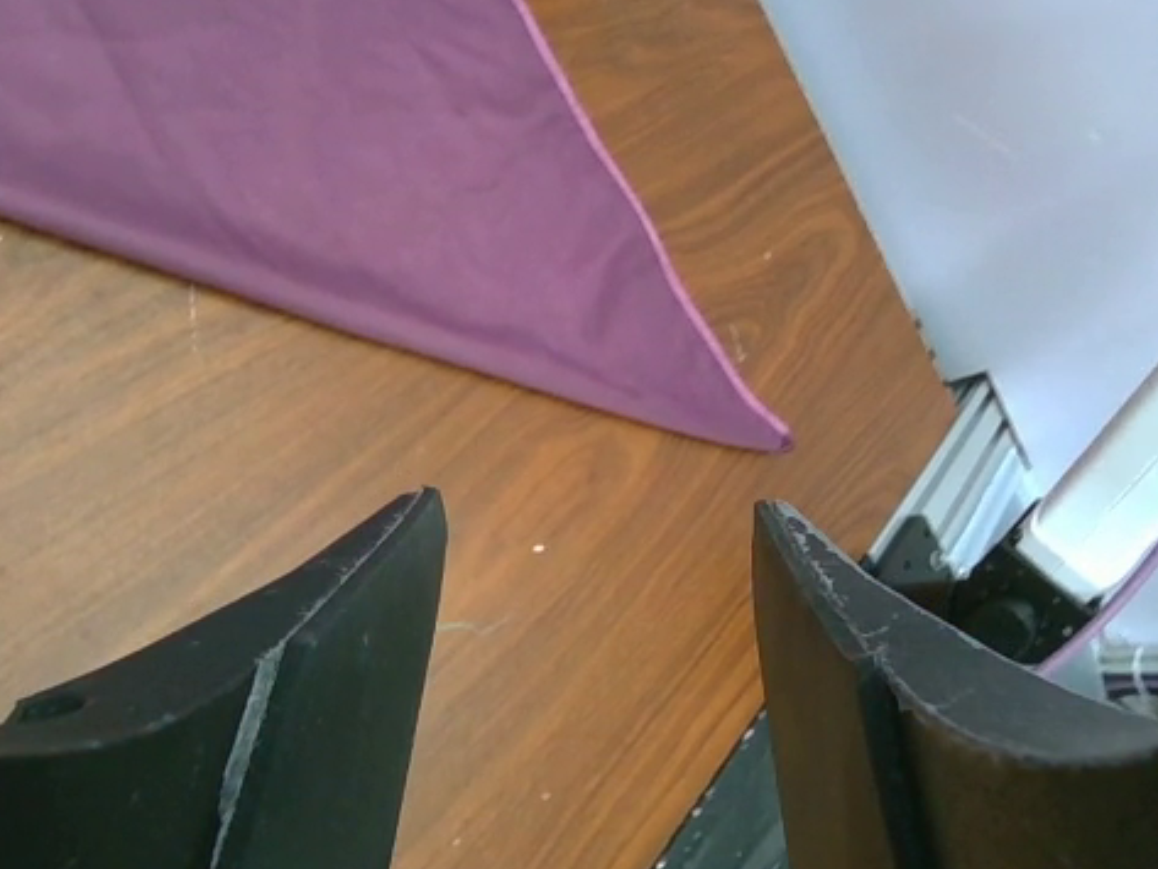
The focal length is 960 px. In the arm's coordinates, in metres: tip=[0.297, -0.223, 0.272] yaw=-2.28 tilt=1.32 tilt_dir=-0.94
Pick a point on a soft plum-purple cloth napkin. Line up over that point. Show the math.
Soft plum-purple cloth napkin: at (187, 15)
Going straight down, the gripper lands at: (116, 638)
Offset right in the picture: about -0.022 m, after correcting for the viewing angle (in raw pixels, the point is right of the landing spot)
Offset up in the picture: about 0.253 m
Picture right, in the arm's axes = (cos(yaw), sin(yaw)) = (cos(-2.28), sin(-2.28)) = (-0.651, -0.759)
Picture up, in the arm's axes = (-sin(yaw), cos(yaw)) = (0.759, -0.651)
Move = offset right * picture right + offset up * picture up = -0.022 * (-0.651, -0.759) + 0.253 * (0.759, -0.651) = (0.206, -0.148) m
Goal = tip + move = (0.297, -0.223) + (0.206, -0.148) = (0.503, -0.371) m
Length of the move = sqrt(0.206^2 + (-0.148)^2) = 0.254 m
Already lined up (within 0.02 m)? 0.254 >= 0.02, so no
